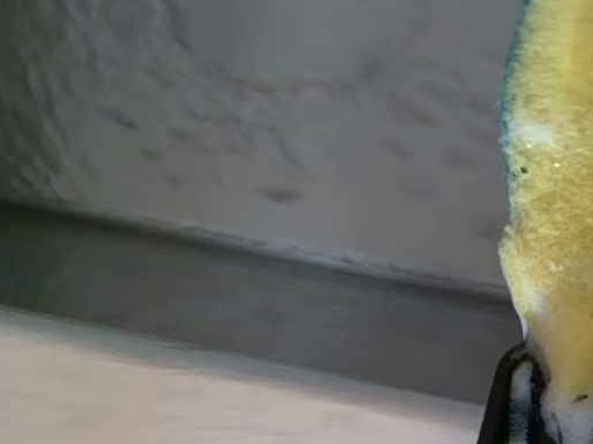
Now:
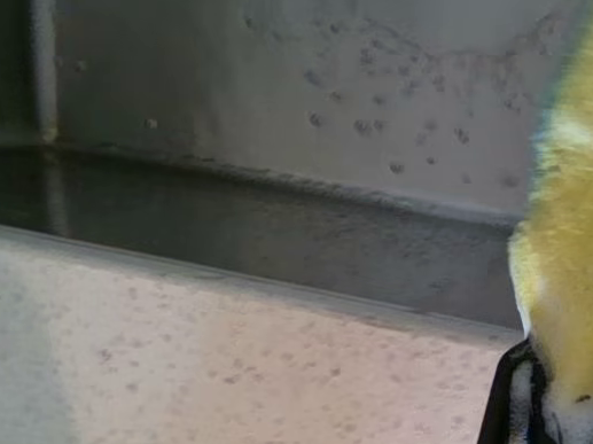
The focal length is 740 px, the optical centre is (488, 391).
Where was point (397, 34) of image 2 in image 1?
[217, 65]
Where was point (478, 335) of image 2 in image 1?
[253, 372]
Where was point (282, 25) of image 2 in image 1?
[94, 50]
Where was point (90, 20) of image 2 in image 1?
out of view
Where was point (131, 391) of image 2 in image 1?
out of view
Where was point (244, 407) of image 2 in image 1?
out of view
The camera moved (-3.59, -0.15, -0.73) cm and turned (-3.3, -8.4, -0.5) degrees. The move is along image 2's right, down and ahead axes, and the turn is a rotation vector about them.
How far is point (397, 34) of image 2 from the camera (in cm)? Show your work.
In image 1: (217, 65)
Lens distortion: small
With the camera's turn undone = (217, 65) rotated by (3.3, 8.4, 0.5) degrees = (332, 26)
Disparity in x = 332 - 397 = -65 px
Pixels from centre = 332 - 488 = -156 px
Depth = (focal length · move right - pixels from centre · move ahead) / disparity = (740 · (-3.59) - (-156) · (-0.73)) / (-65) = (-2656.6 - 113.88) / (-65) = -2770.48 / (-65) = 42.6 cm
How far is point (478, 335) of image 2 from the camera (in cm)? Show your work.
In image 1: (253, 372)
Lens distortion: small
With the camera's turn undone = (253, 372) rotated by (3.3, 8.4, 0.5) degrees = (368, 329)
Disparity in x = 368 - 478 = -110 px
Pixels from centre = 368 - 488 = -120 px
Depth = (focal length · move right - pixels from centre · move ahead) / disparity = (740 · (-3.59) - (-120) · (-0.73)) / (-110) = (-2656.6 - 87.6) / (-110) = -2744.2 / (-110) = 24.9 cm
